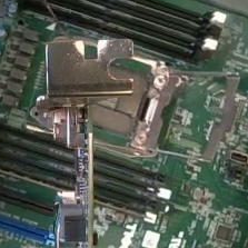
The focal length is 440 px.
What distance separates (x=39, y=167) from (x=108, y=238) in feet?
0.252

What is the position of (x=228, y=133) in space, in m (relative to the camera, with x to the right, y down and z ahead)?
(0.078, 0.009, 0.359)

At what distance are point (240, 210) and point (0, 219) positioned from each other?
18.5cm

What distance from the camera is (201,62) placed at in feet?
1.177

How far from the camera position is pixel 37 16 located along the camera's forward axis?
339 mm

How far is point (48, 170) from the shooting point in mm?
326

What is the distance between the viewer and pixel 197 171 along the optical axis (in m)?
0.352

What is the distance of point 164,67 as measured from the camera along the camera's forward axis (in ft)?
1.146

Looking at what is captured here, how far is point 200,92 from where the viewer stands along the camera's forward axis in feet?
1.171

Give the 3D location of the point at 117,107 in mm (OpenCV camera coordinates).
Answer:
(-6, -12, 343)

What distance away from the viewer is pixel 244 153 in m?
0.359

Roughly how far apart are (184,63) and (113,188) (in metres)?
0.109

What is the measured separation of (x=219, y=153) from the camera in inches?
14.01

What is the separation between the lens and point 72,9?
1.124 feet

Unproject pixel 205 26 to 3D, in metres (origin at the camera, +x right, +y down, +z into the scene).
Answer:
(0.057, -0.070, 0.349)
